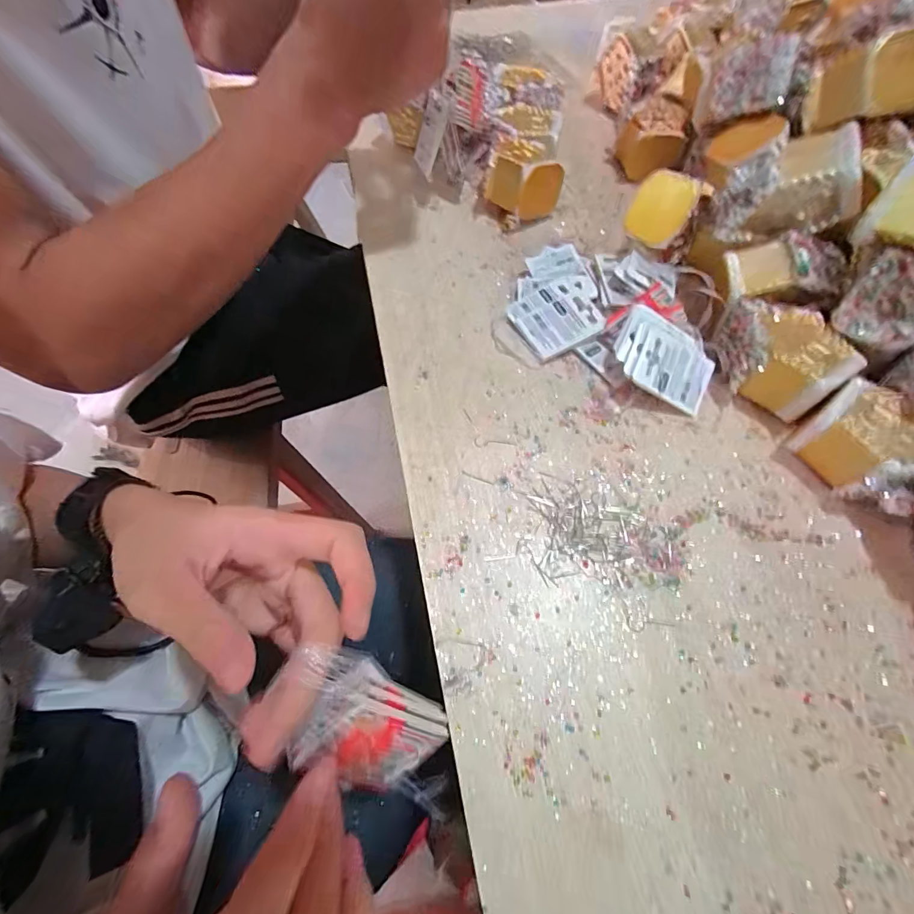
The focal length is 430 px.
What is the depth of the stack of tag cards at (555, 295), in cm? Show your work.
Endpoints: (527, 258), (575, 348)
Actual size ≈ 8.5 cm
Size in the image = √((575 − 527)² + (348 − 258)²) = 102 px
Distance from the camera = focal length × actual size / size in the image = 430 × 8.5 / 102 = 35.8 cm
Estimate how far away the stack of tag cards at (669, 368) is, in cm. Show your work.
Endpoints: (617, 332), (708, 386)
Actual size ≈ 7.7 cm
Size in the image = √((708 − 617)² + (386 − 332)²) = 106 px
Distance from the camera = focal length × actual size / size in the image = 430 × 7.7 / 106 = 31.2 cm
